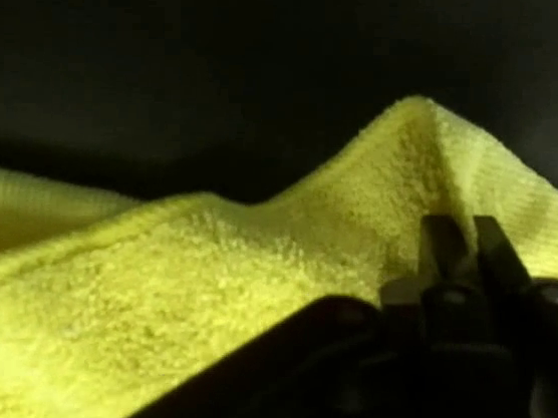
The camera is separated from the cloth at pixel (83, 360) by 0.180 metres.
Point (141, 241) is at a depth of 0.176 metres.
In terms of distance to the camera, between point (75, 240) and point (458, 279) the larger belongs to point (75, 240).
